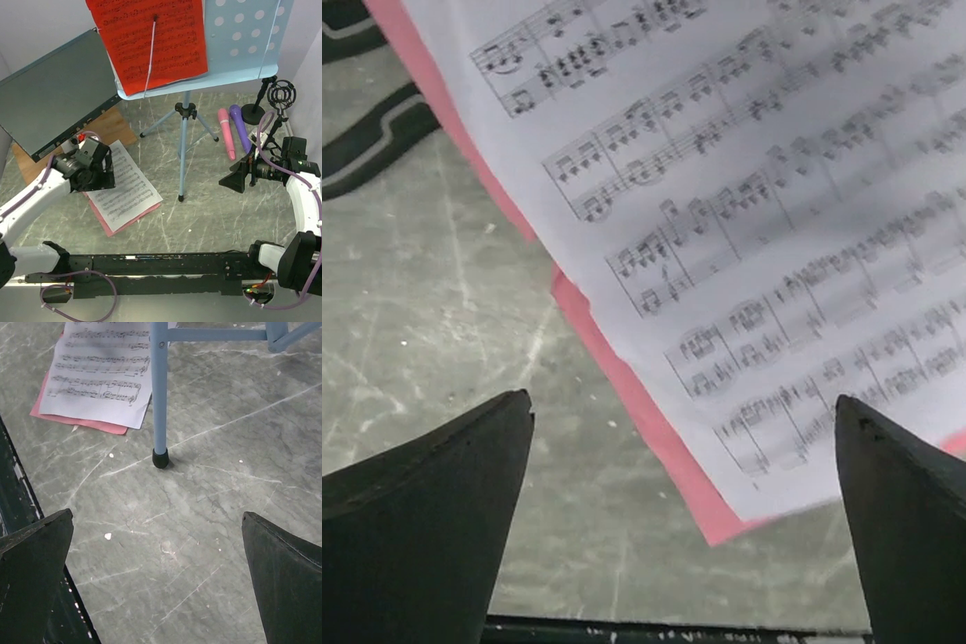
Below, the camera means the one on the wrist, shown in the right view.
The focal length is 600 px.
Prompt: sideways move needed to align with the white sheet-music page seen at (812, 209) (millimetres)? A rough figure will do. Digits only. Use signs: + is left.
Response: -48

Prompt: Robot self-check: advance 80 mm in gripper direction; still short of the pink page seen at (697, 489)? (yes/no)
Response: no

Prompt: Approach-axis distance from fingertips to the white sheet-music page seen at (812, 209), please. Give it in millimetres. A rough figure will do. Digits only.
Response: 111

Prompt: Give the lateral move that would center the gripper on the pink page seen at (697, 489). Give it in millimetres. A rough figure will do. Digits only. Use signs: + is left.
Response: -2

